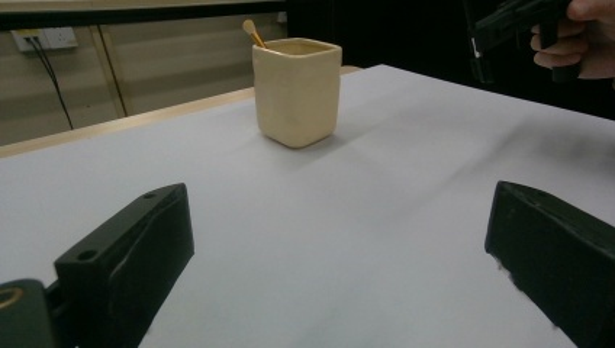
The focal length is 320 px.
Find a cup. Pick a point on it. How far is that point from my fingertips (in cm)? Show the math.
Where the fingertips would meet: pixel (334, 194), depth ≈ 11.4 cm
Cup: pixel (298, 90), depth ≈ 33.4 cm
Forward = object depth - fingertip depth = 33.4 - 11.4 = 22.0 cm
Right of the fingertips ≈ -2.0 cm
Down from the fingertips ≈ -9.6 cm
Distance = sqrt(forward^2 + right^2 + down^2) = sqrt(22.0^2 + (-2.0)^2 + (-9.6)^2) = 24.1 cm
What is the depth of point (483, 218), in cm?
28.3
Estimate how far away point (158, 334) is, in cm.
18.7
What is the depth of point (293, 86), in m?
0.332
